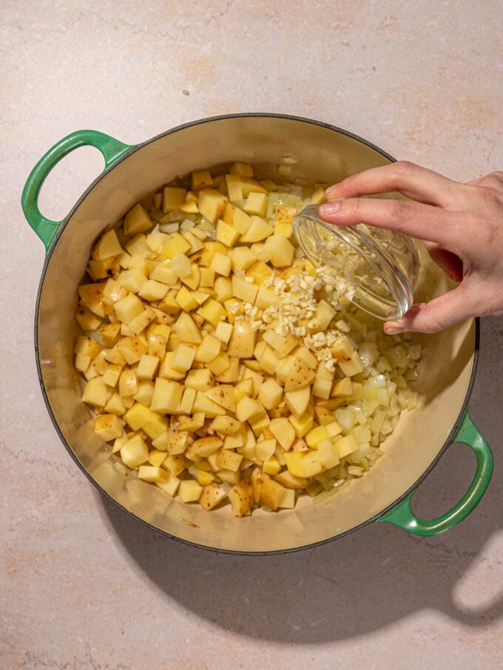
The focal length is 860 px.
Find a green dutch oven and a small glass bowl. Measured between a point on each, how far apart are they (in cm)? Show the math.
Green dutch oven: pixel (78, 416), depth ≈ 50.6 cm
Small glass bowl: pixel (361, 262), depth ≈ 49.4 cm
Offset in the image plane ≈ 18.7 cm
Depth offset = 50.6 − 49.4 = 1.2 cm
Straight-line distance = √(offset in the image plane² + depth offset²) = √(18.7² + 1.2²) = 18.7 cm
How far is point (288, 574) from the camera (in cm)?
53.4
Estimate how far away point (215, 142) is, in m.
0.50
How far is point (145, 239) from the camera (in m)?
0.52
